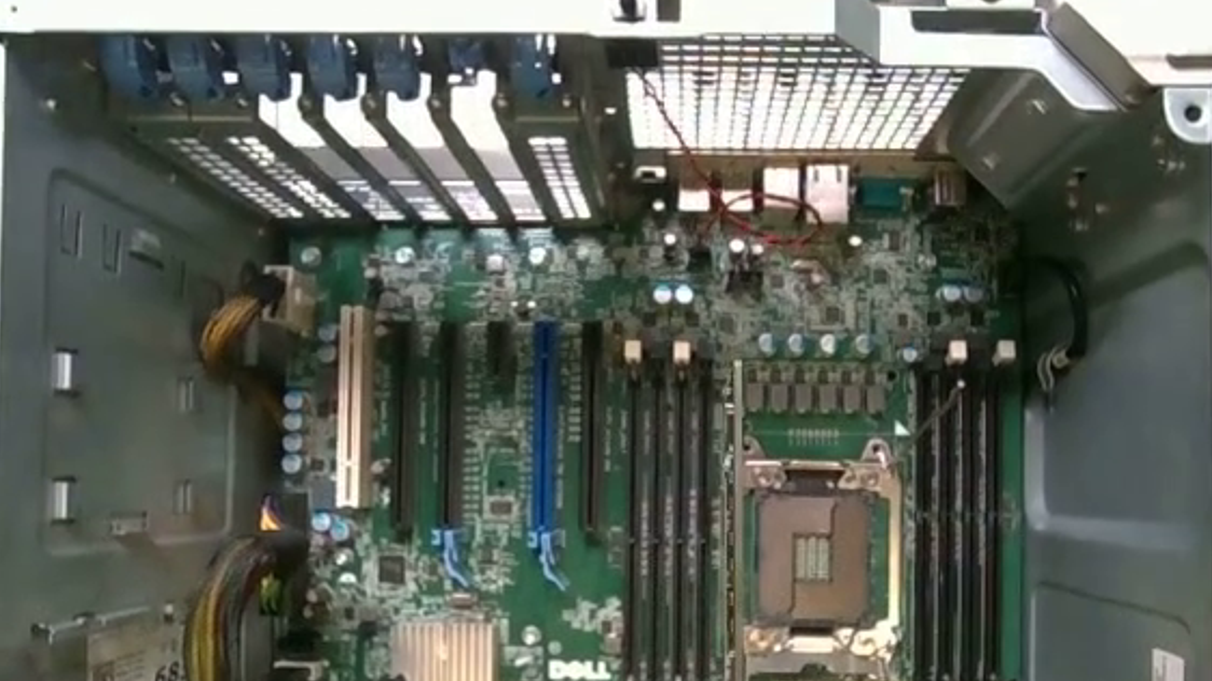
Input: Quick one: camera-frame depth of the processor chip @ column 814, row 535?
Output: 0.37m
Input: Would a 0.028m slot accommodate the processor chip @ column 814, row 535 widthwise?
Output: no
